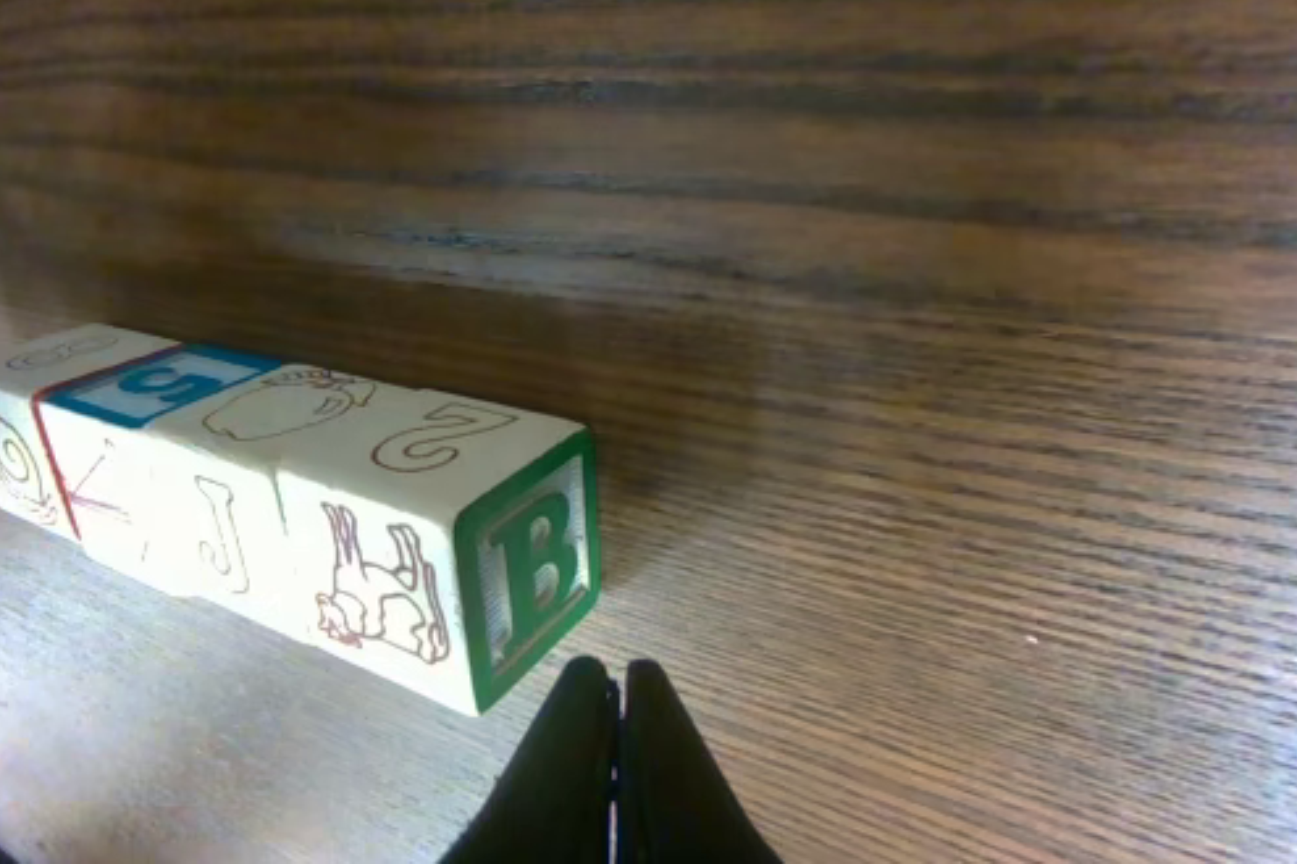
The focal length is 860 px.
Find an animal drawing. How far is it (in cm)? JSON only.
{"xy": [305, 395], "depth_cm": 13.2}
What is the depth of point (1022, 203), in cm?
8.1
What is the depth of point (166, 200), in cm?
15.3
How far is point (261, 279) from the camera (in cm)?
14.7
